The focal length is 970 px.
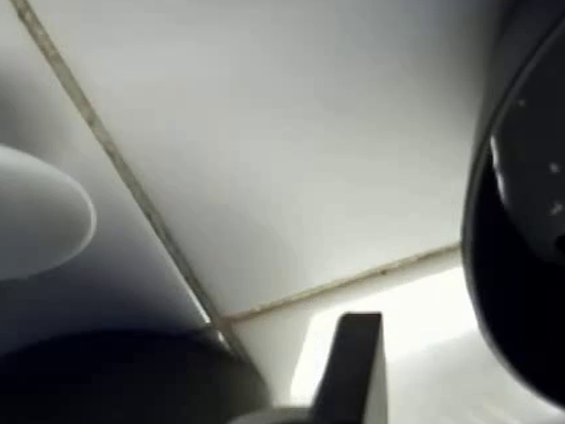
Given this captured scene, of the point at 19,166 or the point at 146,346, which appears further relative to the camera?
the point at 146,346

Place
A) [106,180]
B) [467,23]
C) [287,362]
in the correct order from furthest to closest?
1. [287,362]
2. [106,180]
3. [467,23]

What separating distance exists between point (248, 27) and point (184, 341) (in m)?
0.074

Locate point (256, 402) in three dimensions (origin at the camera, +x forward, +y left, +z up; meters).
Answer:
(0.214, 0.005, -0.041)

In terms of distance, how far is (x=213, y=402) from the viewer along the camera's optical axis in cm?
19.9

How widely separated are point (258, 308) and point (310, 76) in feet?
0.192

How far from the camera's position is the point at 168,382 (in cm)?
20.1

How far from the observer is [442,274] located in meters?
0.214

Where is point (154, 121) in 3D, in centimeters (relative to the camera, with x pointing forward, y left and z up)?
(19.2, 2.4, 1.7)

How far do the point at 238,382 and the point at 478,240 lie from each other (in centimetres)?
7.5

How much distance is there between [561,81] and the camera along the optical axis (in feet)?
0.606

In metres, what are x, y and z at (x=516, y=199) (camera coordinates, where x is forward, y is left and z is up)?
(0.200, -0.049, 0.003)

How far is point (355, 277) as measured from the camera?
0.705 feet

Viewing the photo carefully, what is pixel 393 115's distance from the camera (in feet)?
0.627

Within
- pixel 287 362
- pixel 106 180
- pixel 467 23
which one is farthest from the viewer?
pixel 287 362

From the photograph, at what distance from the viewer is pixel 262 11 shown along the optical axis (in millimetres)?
179

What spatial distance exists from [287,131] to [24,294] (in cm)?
6.7

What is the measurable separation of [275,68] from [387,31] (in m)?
0.022

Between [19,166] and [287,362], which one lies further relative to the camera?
[287,362]

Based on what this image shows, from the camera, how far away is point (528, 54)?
0.461 feet

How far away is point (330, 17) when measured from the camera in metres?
0.180

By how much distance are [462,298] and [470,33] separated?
0.215 ft

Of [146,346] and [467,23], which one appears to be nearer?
[467,23]
